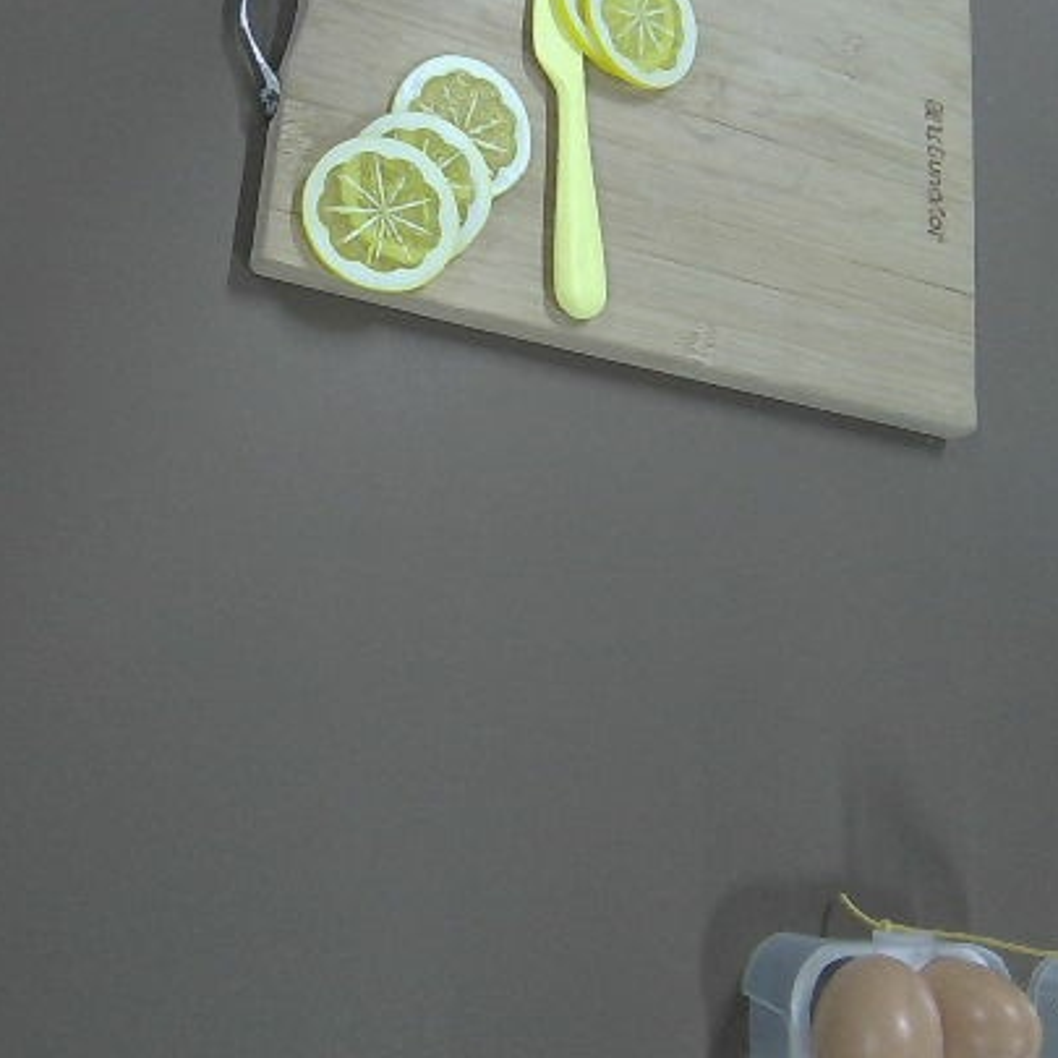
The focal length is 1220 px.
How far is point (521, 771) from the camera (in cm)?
44.5
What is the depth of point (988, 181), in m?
0.59
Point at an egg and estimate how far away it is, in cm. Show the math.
Pixel: (996, 1007)
Edge pixels: (939, 1008), (1033, 1008)
Span in the image = 1033 - 939 = 94 px
Actual span ≈ 3.2 cm
Distance = focal length × actual span / span in the image = 1220 × 3.2 / 94 = 41.5 cm
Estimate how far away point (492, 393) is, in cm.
47.1
